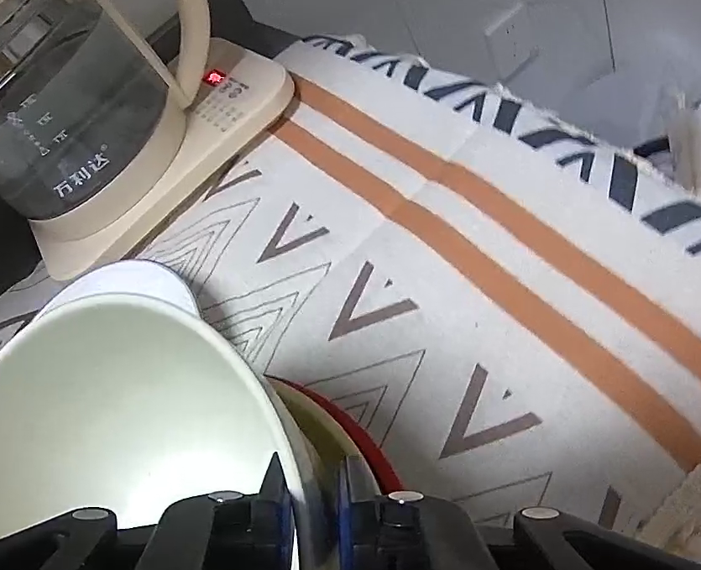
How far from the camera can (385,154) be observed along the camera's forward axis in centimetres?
36.7

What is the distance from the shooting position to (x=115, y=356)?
0.599 ft

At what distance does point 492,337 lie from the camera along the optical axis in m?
0.275

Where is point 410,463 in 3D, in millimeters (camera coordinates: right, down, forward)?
(26, 75, 257)

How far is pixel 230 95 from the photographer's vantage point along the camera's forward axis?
16.98 inches

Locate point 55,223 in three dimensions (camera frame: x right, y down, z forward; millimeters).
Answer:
(-201, -44, 394)

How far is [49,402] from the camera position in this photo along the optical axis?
18.2 cm

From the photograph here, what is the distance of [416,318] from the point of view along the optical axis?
0.961 ft

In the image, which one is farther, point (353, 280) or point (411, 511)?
point (353, 280)

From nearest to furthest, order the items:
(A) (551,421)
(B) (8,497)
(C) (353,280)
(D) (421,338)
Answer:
1. (B) (8,497)
2. (A) (551,421)
3. (D) (421,338)
4. (C) (353,280)

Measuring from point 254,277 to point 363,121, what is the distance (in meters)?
0.125

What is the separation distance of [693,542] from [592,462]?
0.055 metres

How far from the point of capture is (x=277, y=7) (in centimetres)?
57.7

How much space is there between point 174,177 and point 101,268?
0.259ft

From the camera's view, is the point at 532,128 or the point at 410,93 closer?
the point at 532,128

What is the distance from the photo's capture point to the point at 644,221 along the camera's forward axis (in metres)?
0.272

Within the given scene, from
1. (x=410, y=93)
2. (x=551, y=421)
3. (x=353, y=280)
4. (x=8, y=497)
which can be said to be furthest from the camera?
(x=410, y=93)

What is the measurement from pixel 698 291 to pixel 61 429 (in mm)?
259

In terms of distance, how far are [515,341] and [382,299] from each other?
69mm

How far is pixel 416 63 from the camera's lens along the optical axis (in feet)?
1.328

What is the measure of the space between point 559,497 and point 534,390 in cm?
4.8

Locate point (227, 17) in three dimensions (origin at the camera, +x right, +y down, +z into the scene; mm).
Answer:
(-110, -247, 530)

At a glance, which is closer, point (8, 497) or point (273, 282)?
point (8, 497)
